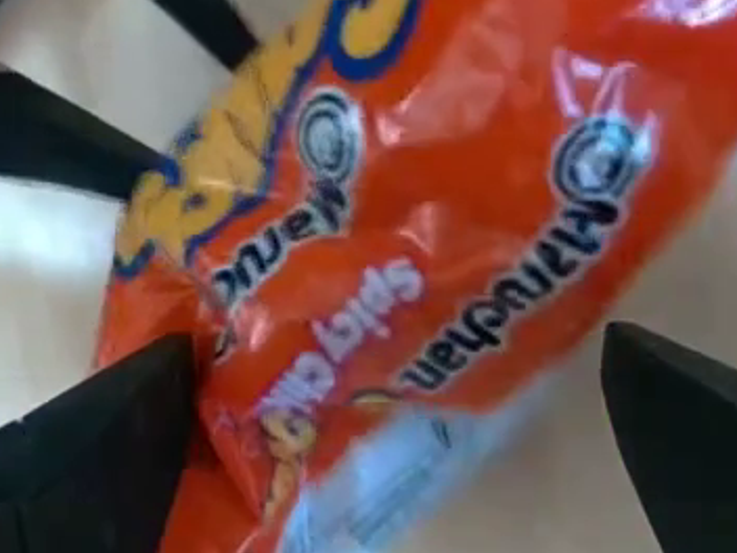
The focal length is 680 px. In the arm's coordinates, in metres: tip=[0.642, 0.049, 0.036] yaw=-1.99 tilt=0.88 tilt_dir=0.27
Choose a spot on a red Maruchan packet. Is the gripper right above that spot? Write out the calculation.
Red Maruchan packet: at (413, 200)
Where the gripper would land: (399, 360)
Offset right in the image ≈ 0.016 m
Offset up in the image ≈ 0.017 m
Image right, in the arm's axes = (cos(yaw), sin(yaw)) = (cos(-1.99), sin(-1.99)) = (-0.407, -0.913)
Image up, in the arm's axes = (-sin(yaw), cos(yaw)) = (0.913, -0.407)
Move = offset right × image right + offset up × image up = 0.016 × (-0.407, -0.913) + 0.017 × (0.913, -0.407) = (0.009, -0.022) m
New position = tip + move = (0.642, 0.049) + (0.009, -0.022) = (0.651, 0.027) m
Length of the move = √(0.009² + (-0.022)²) = 0.024 m
Lined up (within 0.02 m)? 0.024 ≥ 0.02, so no
